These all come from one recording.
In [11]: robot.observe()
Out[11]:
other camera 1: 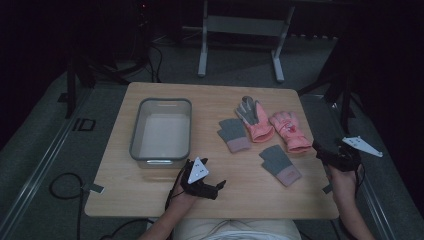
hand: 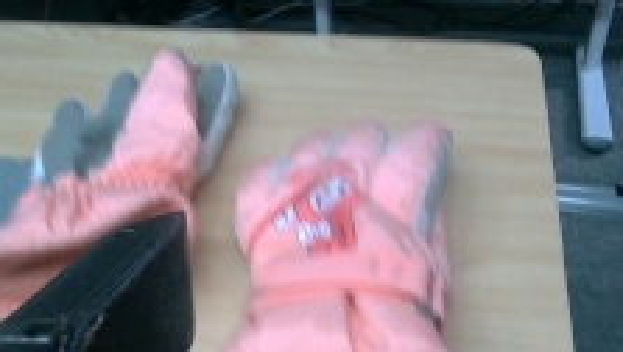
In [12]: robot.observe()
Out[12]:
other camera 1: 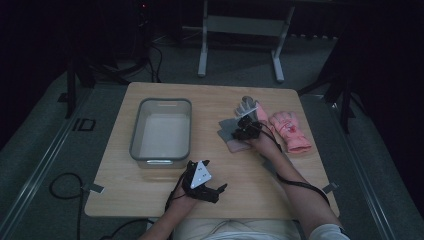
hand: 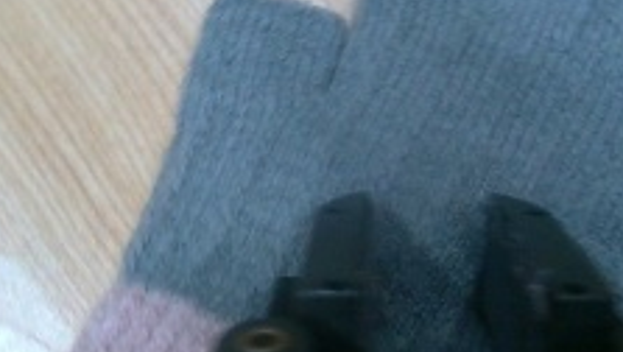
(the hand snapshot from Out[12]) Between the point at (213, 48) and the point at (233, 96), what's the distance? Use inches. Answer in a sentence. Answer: That's roughly 0.8 in.
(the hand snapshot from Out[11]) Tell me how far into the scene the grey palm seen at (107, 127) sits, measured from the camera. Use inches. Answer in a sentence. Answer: It's about 13.4 in away.
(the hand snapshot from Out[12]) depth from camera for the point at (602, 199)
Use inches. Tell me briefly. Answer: Roughly 3.7 in.
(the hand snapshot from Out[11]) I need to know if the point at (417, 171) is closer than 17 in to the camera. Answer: yes
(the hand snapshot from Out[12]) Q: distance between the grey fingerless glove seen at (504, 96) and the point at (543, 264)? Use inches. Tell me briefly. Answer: Straight line: 1.5 in.
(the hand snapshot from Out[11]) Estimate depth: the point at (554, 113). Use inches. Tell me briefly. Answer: 59.2 in from the camera.
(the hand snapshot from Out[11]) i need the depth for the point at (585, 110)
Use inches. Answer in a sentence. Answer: It's about 56.3 in away.
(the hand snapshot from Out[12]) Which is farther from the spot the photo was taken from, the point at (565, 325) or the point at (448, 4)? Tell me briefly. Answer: Looks like the point at (448, 4).
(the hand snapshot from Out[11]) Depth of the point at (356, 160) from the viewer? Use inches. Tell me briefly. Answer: 11.3 in, roughly.
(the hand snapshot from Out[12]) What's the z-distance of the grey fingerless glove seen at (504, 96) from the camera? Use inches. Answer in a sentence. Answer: It's about 4.0 in away.
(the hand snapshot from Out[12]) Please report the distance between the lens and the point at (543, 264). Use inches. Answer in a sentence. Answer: Its depth is about 2.9 in.
